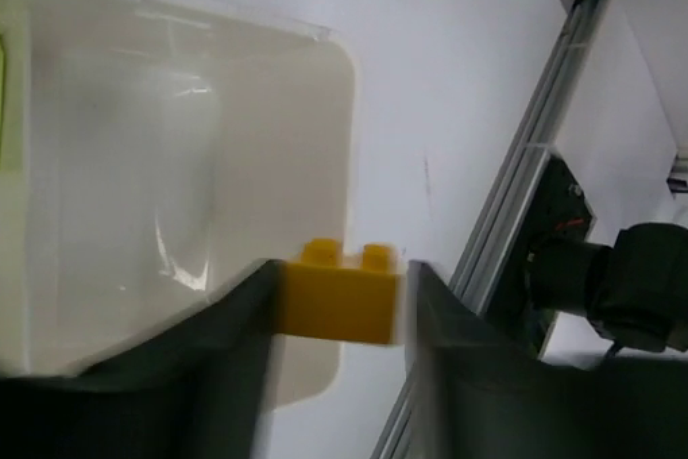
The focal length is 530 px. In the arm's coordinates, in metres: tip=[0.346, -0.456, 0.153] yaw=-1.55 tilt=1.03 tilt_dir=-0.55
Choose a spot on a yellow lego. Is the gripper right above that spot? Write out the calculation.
Yellow lego: pixel (332, 300)
Where the gripper would land: (336, 273)
Offset right in the image ≈ -0.013 m
Offset up in the image ≈ -0.003 m
Image right, in the arm's axes = (cos(yaw), sin(yaw)) = (cos(-1.55), sin(-1.55)) = (0.021, -1.000)
Image up, in the arm's axes = (-sin(yaw), cos(yaw)) = (1.000, 0.021)
Move = offset right × image right + offset up × image up = -0.013 × (0.021, -1.000) + (-0.003) × (1.000, 0.021) = (-0.003, 0.013) m
Target = tip + move = (0.346, -0.456) + (-0.003, 0.013) = (0.343, -0.443) m
Distance to move = √((-0.003)² + 0.013²) = 0.013 m
Lined up (within 0.02 m)? 0.013 < 0.02, so yes
